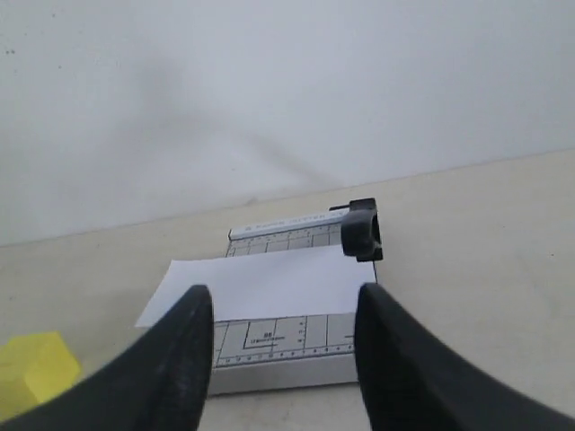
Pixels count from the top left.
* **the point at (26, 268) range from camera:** 747 millimetres
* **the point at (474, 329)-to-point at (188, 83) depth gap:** 223 millimetres
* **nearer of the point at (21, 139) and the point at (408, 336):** the point at (408, 336)
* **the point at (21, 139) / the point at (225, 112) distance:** 337 millimetres
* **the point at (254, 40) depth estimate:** 585 millimetres
